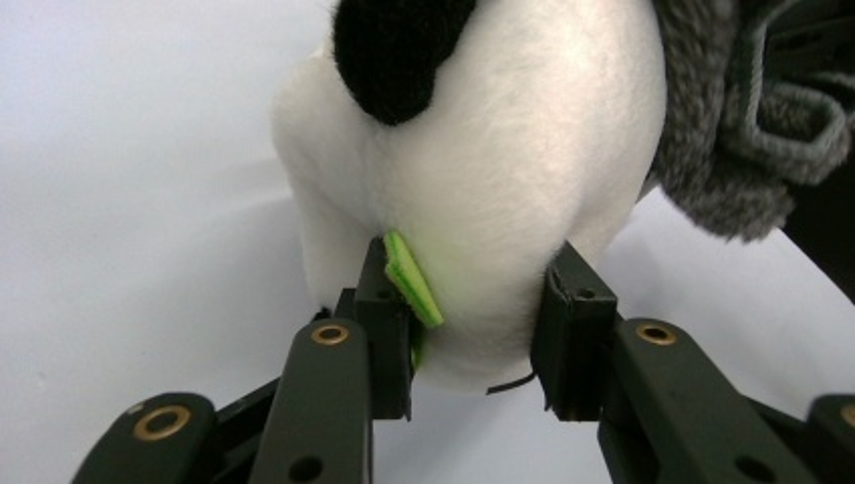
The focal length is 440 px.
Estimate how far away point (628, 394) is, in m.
0.066
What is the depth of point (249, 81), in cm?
22.0
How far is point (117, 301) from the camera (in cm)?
14.5
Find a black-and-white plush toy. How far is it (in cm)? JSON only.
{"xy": [472, 115], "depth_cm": 9.7}
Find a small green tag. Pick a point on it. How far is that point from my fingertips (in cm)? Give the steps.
Where the fingertips would meet: pixel (464, 271), depth ≈ 11.4 cm
Small green tag: pixel (404, 277), depth ≈ 8.4 cm
Forward = object depth - fingertip depth = 8.4 - 11.4 = -3.0 cm
Right of the fingertips ≈ -1.4 cm
Down from the fingertips ≈ -0.1 cm
Total distance = sqrt(forward^2 + right^2 + down^2) = sqrt((-3.0)^2 + (-1.4)^2 + (-0.1)^2) = 3.3 cm
